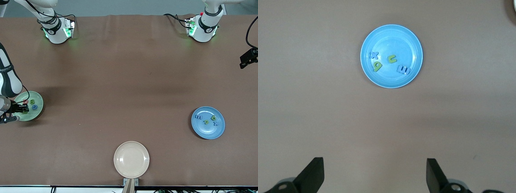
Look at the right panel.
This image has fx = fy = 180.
Any idea how wide the blue plate located at x=391, y=36 is, in cm? No need to be exact. Number only.
20
